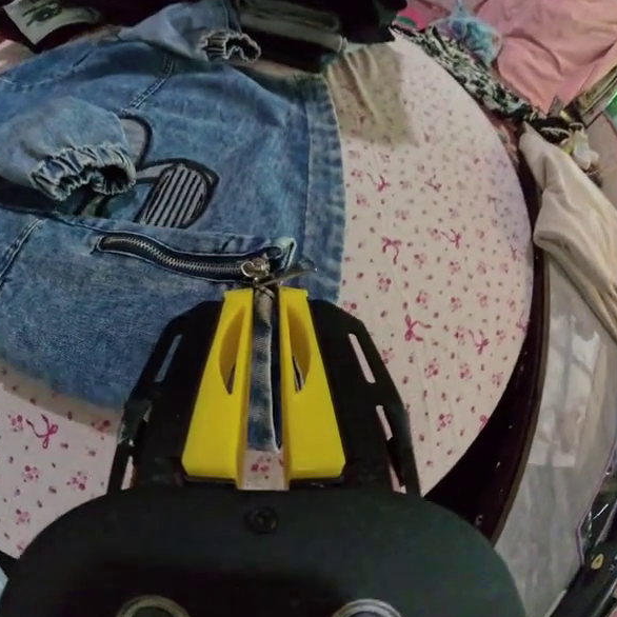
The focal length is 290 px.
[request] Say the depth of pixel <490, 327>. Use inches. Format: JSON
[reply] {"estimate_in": 13.4}
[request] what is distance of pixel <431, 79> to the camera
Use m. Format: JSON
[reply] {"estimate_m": 0.538}
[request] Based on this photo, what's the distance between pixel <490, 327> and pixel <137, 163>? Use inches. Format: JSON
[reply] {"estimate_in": 18.3}
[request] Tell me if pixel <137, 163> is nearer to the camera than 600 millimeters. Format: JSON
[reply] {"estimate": true}
